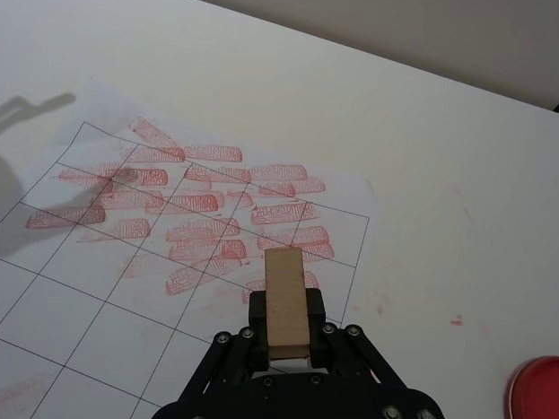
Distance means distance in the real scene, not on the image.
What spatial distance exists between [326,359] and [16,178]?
21.7 centimetres

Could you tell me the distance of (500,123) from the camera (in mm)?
290

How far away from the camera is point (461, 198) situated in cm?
24.7

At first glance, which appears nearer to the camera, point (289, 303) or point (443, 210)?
point (289, 303)

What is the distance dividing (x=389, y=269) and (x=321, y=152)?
93mm

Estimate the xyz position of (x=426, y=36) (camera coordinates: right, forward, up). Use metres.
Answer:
(0.131, 0.311, 0.154)

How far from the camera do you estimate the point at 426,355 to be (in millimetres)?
190

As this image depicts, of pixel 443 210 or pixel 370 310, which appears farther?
pixel 443 210

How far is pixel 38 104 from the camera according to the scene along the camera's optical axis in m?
0.25

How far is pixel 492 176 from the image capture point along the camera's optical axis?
0.855ft

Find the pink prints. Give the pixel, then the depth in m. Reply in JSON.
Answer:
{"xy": [205, 201], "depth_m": 0.224}

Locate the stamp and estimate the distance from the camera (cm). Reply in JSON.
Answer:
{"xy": [286, 301], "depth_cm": 15.4}

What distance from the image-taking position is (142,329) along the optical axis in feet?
0.61

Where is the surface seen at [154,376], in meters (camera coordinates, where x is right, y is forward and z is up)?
(-0.063, 0.176, -0.084)

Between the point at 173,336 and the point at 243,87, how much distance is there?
18.7 cm

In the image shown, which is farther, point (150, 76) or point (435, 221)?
point (150, 76)

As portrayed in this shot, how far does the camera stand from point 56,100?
0.25 metres

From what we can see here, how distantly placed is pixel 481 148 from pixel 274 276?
21.1 centimetres

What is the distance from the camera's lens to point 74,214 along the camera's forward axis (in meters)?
0.21
